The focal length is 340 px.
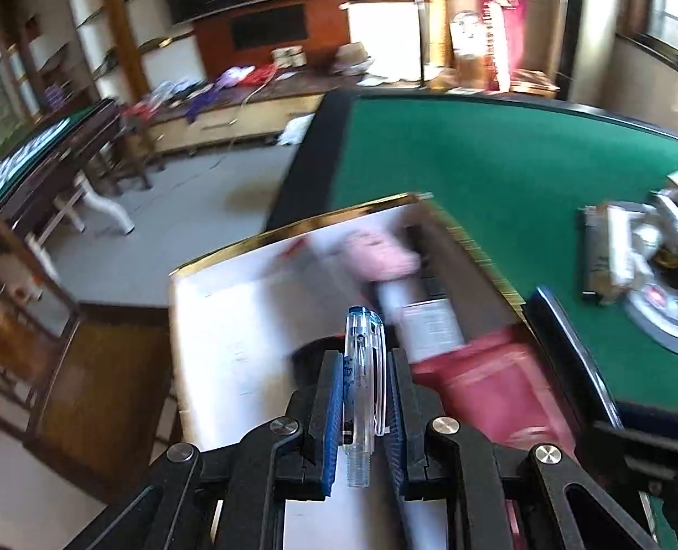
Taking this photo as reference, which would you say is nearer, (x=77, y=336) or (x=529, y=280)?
(x=529, y=280)

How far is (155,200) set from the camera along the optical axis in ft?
5.528

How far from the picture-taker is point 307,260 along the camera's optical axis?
268 mm

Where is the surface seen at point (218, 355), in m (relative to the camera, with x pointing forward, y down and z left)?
(0.225, 0.056, 0.085)

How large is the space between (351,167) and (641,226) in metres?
0.342

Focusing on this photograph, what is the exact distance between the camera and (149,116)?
5.883 ft

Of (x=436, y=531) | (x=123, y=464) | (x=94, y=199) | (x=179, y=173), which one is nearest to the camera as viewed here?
(x=436, y=531)

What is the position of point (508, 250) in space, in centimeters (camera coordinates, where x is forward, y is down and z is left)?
(26.9, -2.1, -14.6)

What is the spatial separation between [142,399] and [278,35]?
6.713 ft

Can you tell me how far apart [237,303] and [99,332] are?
1.917 ft

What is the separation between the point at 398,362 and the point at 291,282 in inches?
6.59

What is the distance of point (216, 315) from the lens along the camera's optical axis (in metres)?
0.245

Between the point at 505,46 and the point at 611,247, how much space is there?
0.993 m

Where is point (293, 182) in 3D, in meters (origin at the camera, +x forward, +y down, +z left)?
(0.367, -0.102, 0.051)

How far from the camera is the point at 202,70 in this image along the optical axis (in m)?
1.879

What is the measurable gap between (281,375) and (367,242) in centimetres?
11.5

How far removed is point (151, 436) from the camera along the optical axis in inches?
18.30

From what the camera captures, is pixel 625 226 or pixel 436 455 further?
pixel 625 226

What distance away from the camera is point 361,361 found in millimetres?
111

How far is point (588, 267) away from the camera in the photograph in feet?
0.807

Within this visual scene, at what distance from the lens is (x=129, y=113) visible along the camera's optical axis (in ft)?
5.985

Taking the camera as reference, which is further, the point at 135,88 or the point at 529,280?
the point at 135,88

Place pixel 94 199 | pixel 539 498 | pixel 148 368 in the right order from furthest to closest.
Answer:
pixel 94 199 → pixel 148 368 → pixel 539 498
